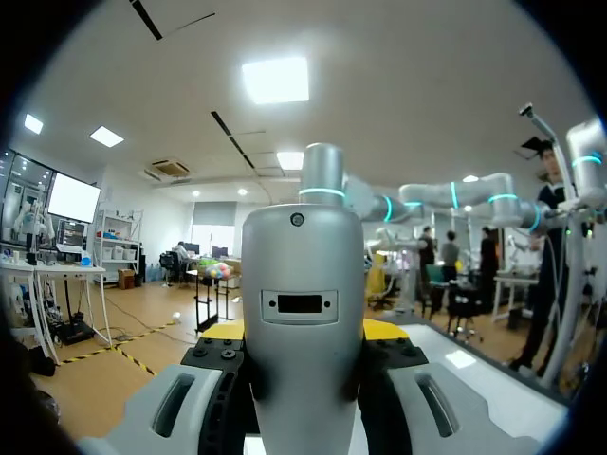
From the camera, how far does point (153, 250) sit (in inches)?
157.03

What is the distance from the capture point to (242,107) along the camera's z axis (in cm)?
191.3

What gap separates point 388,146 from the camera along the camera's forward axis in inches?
103.33

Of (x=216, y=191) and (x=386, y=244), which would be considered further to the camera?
(x=216, y=191)

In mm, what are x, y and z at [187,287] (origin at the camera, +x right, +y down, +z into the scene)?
(-2916, 1275, 4093)

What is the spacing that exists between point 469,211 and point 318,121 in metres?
4.01

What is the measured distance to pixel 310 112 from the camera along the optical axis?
2.06 metres

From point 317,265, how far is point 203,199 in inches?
235.22

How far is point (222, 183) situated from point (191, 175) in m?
0.78

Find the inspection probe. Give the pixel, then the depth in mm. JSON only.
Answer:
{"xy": [303, 303], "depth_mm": 67}

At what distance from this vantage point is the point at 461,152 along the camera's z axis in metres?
2.27

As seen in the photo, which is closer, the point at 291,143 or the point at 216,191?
the point at 291,143

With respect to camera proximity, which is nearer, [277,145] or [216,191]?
[277,145]

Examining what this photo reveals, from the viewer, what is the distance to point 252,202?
17.675 feet

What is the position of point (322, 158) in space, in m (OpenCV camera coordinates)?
(0.031, -0.162, 0.407)

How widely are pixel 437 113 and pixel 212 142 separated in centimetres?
313.4

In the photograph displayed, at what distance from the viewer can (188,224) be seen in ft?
17.06

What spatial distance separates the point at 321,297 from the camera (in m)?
0.07
